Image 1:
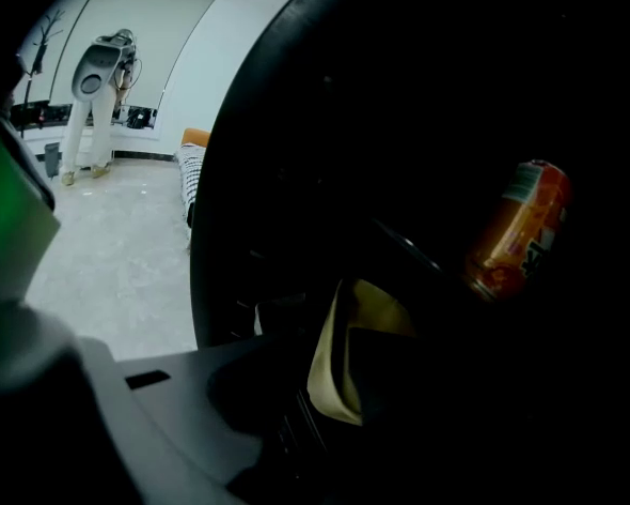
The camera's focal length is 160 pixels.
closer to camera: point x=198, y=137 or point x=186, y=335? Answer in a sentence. That's point x=186, y=335.
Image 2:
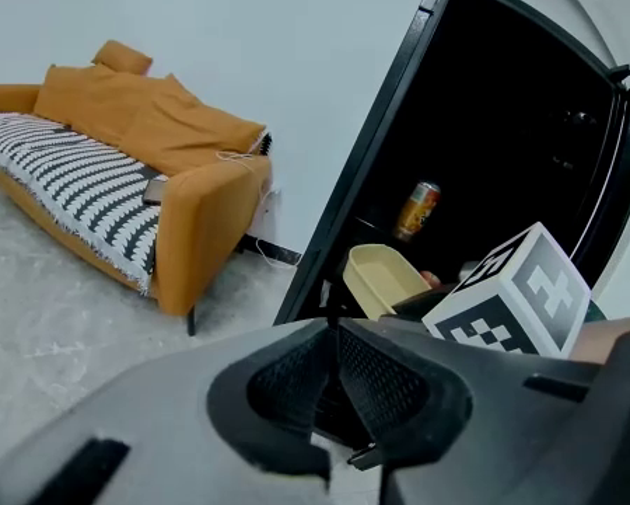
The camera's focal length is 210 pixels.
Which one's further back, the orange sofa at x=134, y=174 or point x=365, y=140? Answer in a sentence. The farther one is the orange sofa at x=134, y=174.
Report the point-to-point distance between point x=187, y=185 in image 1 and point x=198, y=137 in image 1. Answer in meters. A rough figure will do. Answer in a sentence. My estimate is 1.14 metres.
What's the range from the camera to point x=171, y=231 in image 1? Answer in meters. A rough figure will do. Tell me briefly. Close to 0.77 metres.
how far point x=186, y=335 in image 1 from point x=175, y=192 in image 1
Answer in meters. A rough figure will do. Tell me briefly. approx 1.30 metres
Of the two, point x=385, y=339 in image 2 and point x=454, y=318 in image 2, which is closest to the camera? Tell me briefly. Point x=385, y=339 in image 2, I think.
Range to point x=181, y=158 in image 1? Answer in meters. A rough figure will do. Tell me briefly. Close to 0.87 metres.
